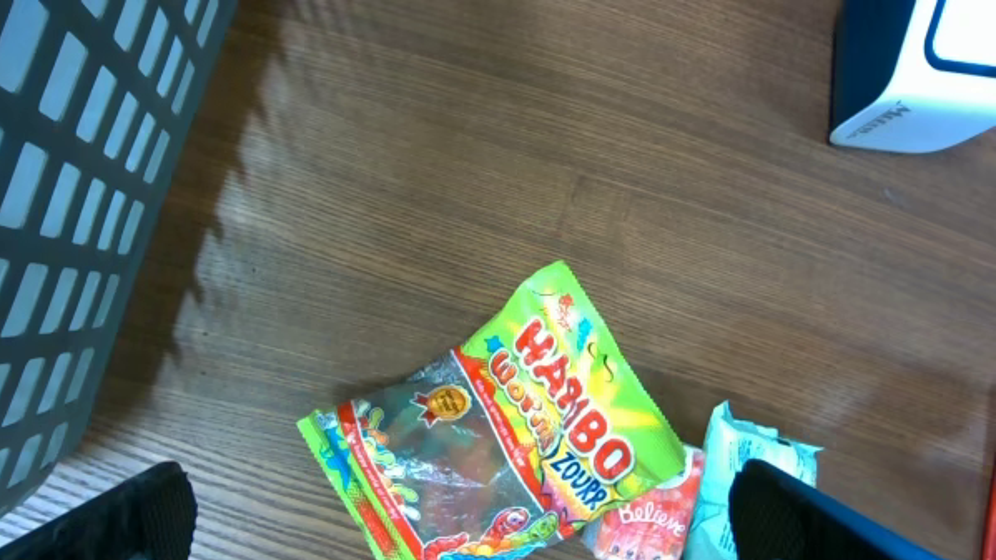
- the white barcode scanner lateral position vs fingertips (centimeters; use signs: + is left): -26.1
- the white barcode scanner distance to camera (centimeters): 31.0
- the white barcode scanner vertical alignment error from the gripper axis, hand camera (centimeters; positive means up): 3.7
